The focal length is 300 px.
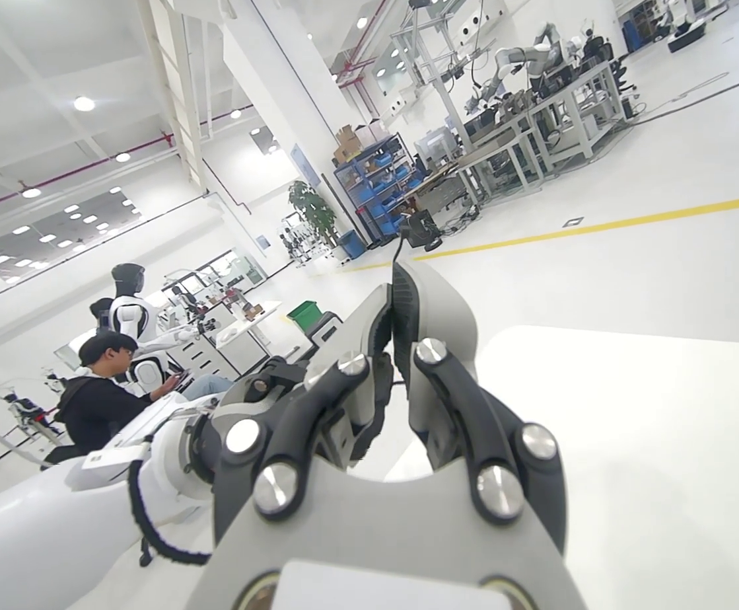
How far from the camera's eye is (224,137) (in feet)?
19.830

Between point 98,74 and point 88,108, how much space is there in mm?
619

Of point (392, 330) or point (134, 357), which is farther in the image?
point (134, 357)

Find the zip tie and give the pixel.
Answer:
(397, 253)

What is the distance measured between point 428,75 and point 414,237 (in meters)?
2.137

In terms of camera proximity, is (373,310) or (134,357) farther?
(134,357)

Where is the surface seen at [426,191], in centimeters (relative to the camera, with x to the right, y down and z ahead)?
(80.0, -158.5, 390.6)

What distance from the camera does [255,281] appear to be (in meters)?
6.296

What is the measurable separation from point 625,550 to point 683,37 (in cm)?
714.2

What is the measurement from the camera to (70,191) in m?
5.522

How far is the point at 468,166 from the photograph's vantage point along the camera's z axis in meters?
3.442

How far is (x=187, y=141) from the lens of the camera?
5.840 metres

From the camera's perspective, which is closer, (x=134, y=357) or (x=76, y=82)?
(x=134, y=357)

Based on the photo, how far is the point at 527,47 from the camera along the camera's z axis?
8.429 ft

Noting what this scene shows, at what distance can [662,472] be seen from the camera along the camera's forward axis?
255mm

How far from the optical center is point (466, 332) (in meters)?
0.097

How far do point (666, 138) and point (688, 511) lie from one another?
11.395 feet

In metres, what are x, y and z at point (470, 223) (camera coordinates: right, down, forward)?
(1.270, -1.022, 3.507)
